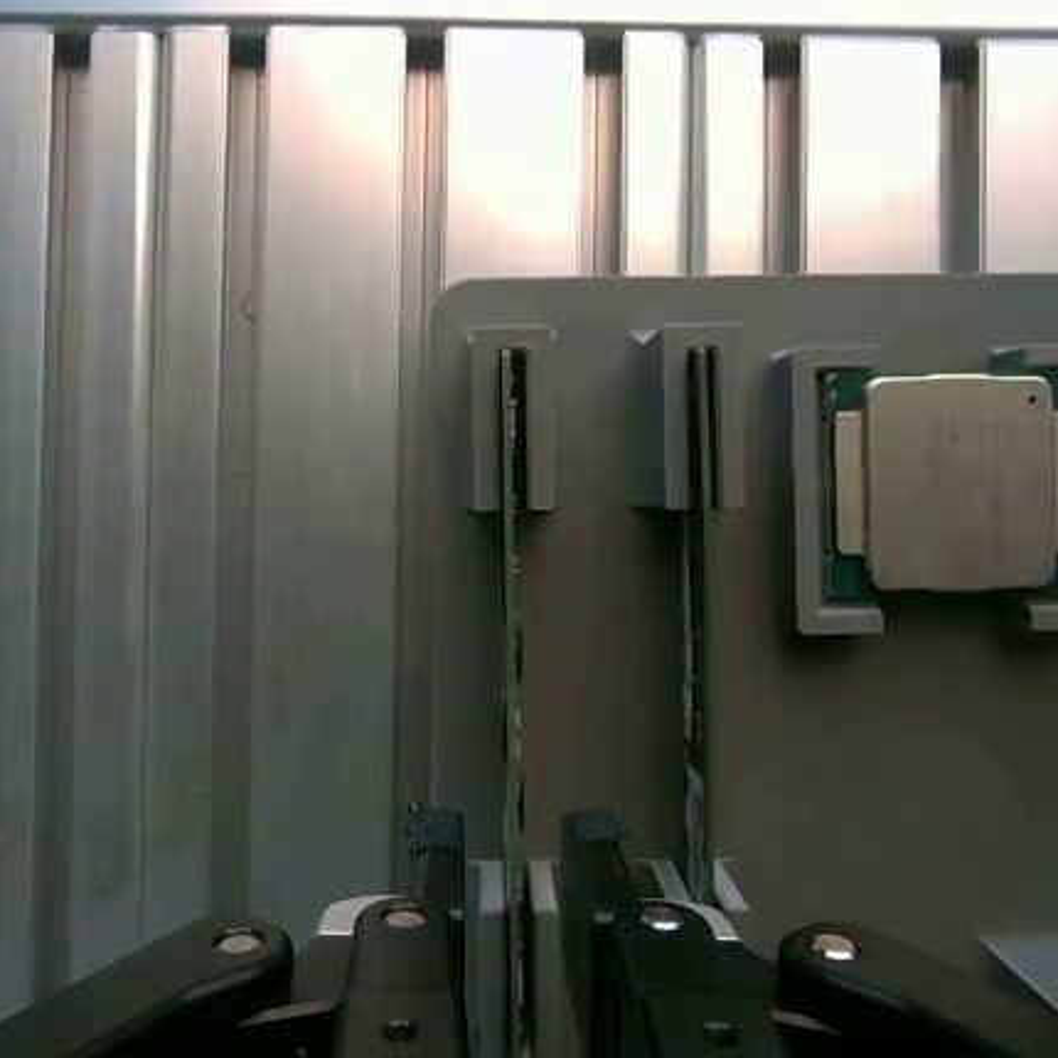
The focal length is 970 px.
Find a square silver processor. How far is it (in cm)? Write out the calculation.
Pixel: (963, 468)
Edge pixels: (960, 375), (960, 591)
Apparent size = 591 - 375 = 216 px
Real size ~ 4.3 cm
Depth = focal length * real size / apparent size = 970 * 4.3 / 216 = 19.3 cm
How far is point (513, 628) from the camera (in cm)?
18.9
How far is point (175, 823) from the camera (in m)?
0.208
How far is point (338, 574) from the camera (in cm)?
20.9
